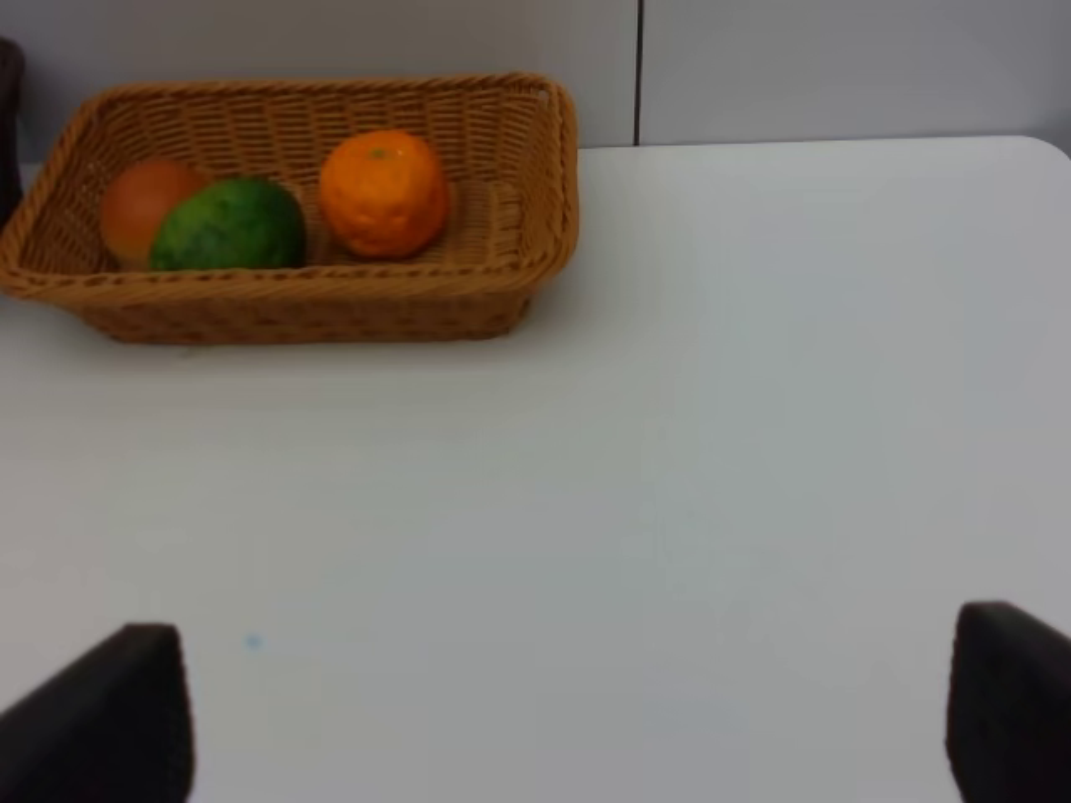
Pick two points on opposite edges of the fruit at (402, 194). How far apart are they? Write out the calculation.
True span ≈ 7.2 cm
Edge pixels: (320, 194), (447, 194)
Span in the image = 447 - 320 = 127 px
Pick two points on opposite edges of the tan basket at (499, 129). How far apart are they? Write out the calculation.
True span ≈ 28.8 cm
Edge pixels: (12, 219), (576, 204)
Span in the image = √((576 - 12)² + (219 - 204)²) = 564 px
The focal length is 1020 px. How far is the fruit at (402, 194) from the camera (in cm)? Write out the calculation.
Distance = focal length · true span / span in the image = 1020 · 7.2 / 127 = 57.8 cm
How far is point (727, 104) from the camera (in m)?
0.649
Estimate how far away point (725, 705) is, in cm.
40.1
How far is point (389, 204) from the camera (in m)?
0.553
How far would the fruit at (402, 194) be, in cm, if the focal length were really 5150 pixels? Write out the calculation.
Distance = focal length · true span / span in the image = 5150 · 7.2 / 127 = 292.0 cm
